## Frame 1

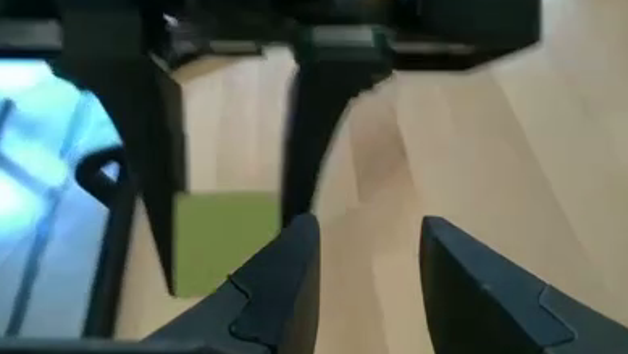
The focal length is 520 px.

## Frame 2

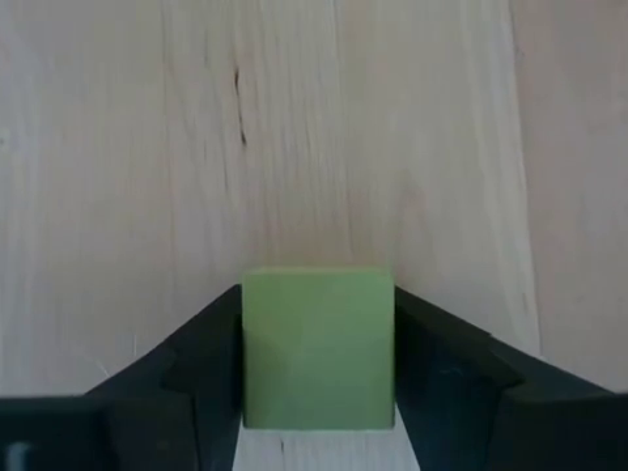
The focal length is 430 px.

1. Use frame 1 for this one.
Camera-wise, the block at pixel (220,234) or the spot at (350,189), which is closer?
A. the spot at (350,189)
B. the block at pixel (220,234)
B
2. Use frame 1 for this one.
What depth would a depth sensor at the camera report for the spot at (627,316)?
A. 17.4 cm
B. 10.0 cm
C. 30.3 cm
C
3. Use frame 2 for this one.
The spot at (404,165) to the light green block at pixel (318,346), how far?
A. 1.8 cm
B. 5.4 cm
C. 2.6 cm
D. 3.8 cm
B
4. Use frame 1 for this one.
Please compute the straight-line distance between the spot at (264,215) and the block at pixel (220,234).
1.4 cm
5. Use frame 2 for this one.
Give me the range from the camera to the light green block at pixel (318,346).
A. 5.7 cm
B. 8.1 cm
B
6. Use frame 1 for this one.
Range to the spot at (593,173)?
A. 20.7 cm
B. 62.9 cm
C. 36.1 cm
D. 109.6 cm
C
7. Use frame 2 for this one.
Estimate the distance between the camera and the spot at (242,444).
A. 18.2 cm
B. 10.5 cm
B
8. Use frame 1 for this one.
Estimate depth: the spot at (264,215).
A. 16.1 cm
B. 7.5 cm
A
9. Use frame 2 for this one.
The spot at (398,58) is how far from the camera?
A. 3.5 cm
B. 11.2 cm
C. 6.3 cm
B
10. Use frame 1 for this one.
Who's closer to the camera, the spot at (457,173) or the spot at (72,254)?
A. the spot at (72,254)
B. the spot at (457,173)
B
